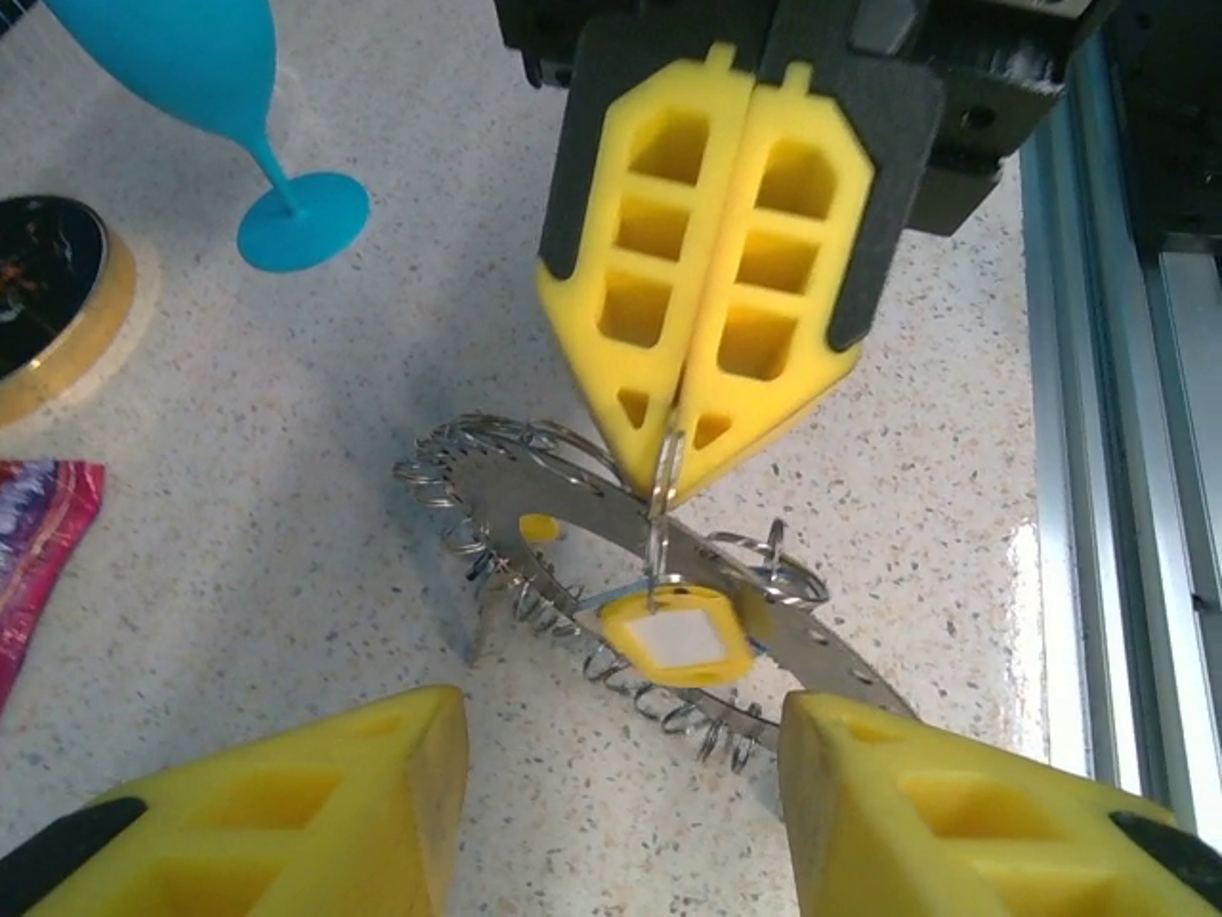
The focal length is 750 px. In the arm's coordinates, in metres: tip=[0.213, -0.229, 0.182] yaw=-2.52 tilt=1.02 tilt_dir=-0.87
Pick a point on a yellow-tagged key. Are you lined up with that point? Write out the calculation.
Yellow-tagged key: pixel (673, 637)
Going straight down, the gripper lands at: (693, 838)
Gap right in the picture: about 0.004 m
Gap up in the picture: about 0.023 m
Picture right, in the arm's axes = (cos(yaw), sin(yaw)) = (cos(-2.52), sin(-2.52)) = (-0.813, -0.582)
Picture up, in the arm's axes = (-sin(yaw), cos(yaw)) = (0.582, -0.813)
Move = gap right * picture right + gap up * picture up = 0.004 * (-0.813, -0.582) + 0.023 * (0.582, -0.813) = (0.010, -0.021) m
New position = tip + move = (0.213, -0.229) + (0.010, -0.021) = (0.223, -0.250) m
Length of the move = sqrt(0.010^2 + (-0.021)^2) = 0.023 m
Lined up (within 0.02 m)? 0.023 >= 0.02, so no
